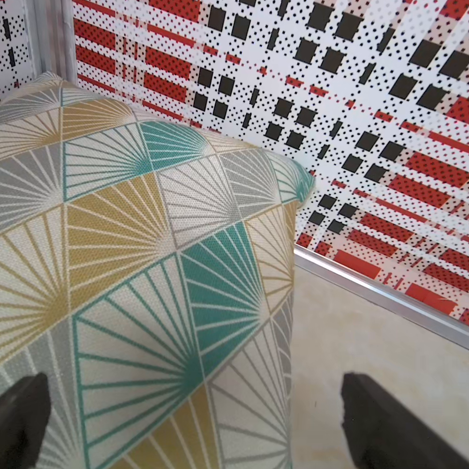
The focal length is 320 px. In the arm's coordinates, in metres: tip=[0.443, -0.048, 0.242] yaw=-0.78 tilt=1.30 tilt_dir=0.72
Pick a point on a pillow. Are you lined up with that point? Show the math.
Pillow: pixel (78, 252)
Where the gripper would land if lowered vertically: (152, 463)
Offset right in the picture ~ -0.058 m
Offset up in the picture ~ 0.092 m
Picture right, in the arm's axes = (cos(yaw), sin(yaw)) = (cos(-0.78), sin(-0.78)) = (0.711, -0.703)
Picture up, in the arm's axes = (-sin(yaw), cos(yaw)) = (0.703, 0.711)
Move = offset right * picture right + offset up * picture up = -0.058 * (0.711, -0.703) + 0.092 * (0.703, 0.711) = (0.023, 0.106) m
Goal = tip + move = (0.443, -0.048) + (0.023, 0.106) = (0.466, 0.058) m
Length of the move = sqrt(0.023**2 + 0.106**2) = 0.108 m
Lined up (within 0.02 m)? 0.108 >= 0.02, so no
